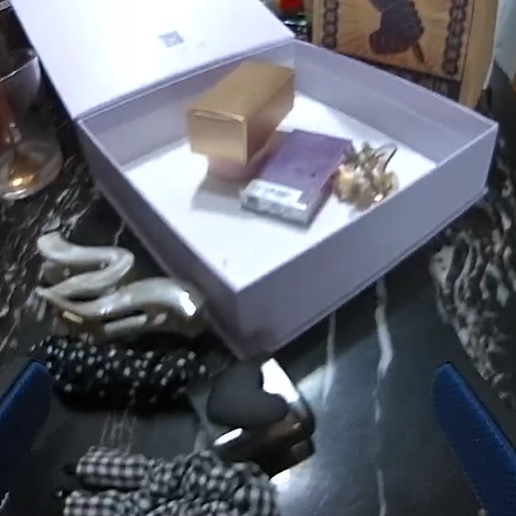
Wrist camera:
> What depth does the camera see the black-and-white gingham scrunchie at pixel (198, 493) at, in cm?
about 16.4 cm
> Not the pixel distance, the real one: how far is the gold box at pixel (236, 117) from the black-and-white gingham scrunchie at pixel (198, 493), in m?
about 0.222 m
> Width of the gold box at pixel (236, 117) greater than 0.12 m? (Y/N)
N
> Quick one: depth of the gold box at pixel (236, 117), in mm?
about 297 mm
